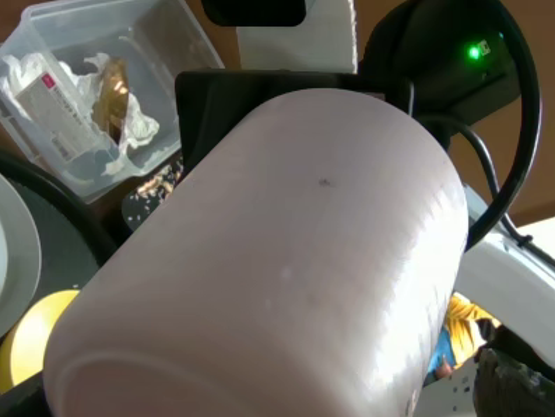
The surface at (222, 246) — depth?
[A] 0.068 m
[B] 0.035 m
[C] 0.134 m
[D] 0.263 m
A
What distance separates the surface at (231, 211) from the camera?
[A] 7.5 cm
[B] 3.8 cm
A
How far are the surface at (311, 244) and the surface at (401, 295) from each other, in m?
0.019 m
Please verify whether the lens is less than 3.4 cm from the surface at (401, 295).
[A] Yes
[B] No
B
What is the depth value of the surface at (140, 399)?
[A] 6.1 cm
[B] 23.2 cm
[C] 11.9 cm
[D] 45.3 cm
A
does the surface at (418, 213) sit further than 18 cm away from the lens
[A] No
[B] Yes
A
